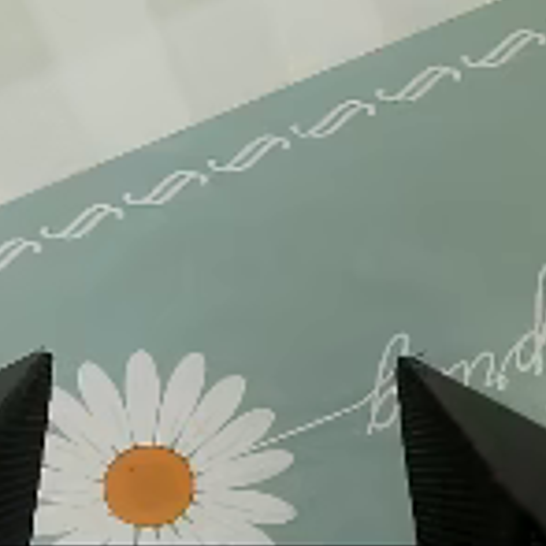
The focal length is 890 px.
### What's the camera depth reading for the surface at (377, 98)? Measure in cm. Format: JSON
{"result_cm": 34.3}

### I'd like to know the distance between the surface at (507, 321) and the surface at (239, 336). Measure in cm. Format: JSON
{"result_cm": 11.0}

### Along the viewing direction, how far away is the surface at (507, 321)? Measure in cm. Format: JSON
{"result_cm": 37.1}

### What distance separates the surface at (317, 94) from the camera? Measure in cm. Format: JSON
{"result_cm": 34.0}

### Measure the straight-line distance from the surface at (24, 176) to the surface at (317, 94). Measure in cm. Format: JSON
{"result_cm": 11.6}

